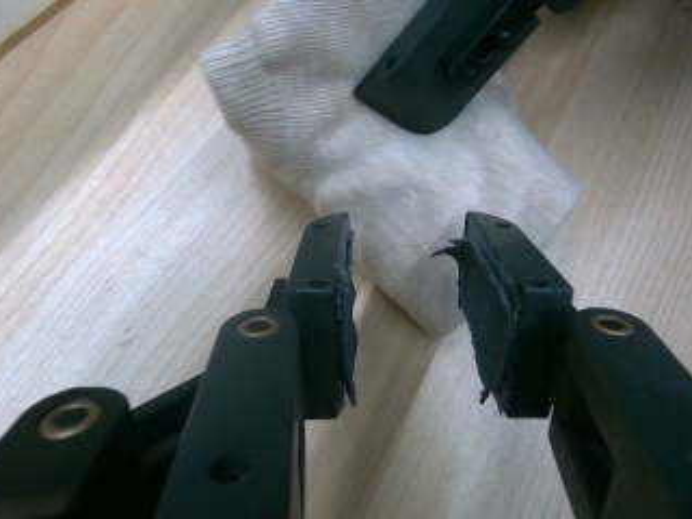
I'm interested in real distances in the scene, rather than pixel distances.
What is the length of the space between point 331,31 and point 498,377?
0.08m

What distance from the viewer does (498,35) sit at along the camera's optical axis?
0.10m

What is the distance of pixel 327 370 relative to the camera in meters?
0.08

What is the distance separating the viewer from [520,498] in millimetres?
111

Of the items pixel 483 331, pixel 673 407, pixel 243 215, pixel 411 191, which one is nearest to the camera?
pixel 673 407

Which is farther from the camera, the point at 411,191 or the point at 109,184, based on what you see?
the point at 109,184

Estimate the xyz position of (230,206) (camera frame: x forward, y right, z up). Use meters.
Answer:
(0.132, -0.032, 0.015)

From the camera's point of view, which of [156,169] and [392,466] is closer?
[392,466]

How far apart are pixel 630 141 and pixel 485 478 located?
0.11m

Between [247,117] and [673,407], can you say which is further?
[247,117]

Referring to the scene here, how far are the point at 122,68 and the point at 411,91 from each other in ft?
0.30

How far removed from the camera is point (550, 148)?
0.14 meters

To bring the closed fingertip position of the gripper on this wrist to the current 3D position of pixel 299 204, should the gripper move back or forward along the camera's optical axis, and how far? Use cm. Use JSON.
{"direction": "forward", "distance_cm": 2.6}

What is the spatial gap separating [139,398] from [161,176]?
60 mm

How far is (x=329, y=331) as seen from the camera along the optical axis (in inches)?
2.94

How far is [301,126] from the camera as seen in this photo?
0.11 metres

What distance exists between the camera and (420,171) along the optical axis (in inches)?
4.34

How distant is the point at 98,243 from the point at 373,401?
0.08m

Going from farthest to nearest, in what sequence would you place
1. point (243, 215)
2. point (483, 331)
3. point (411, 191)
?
1. point (243, 215)
2. point (411, 191)
3. point (483, 331)

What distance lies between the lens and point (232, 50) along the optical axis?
0.317ft

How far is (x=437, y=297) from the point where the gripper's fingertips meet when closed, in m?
0.02

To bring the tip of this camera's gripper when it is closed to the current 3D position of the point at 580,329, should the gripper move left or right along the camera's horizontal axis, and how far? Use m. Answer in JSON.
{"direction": "right", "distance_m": 0.023}

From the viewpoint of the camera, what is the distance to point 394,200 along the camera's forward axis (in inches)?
4.33

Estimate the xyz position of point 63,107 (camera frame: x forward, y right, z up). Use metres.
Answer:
(0.139, -0.081, 0.044)

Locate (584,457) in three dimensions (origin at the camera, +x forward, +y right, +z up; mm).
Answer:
(66, 35, -29)

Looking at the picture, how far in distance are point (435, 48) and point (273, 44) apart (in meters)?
0.04

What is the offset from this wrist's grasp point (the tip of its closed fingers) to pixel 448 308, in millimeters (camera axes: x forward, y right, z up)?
(5, 14, -16)
